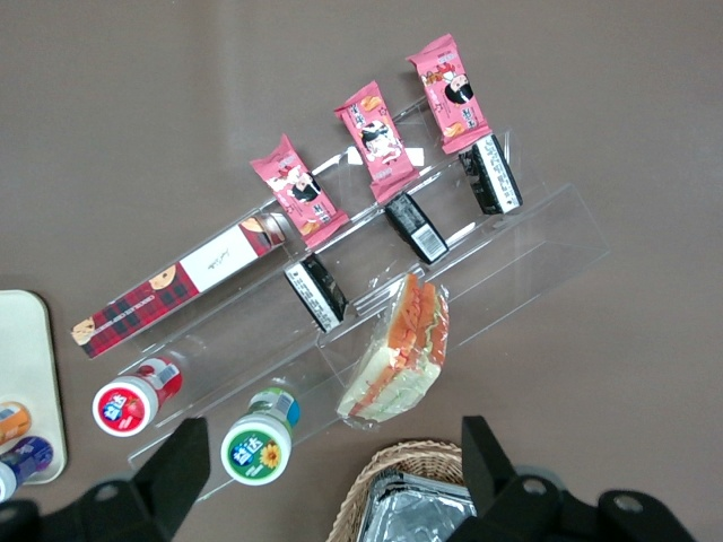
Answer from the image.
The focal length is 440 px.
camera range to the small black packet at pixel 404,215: 42.1 cm
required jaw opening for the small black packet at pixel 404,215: 2.9 cm
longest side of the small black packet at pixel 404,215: 7.5 cm
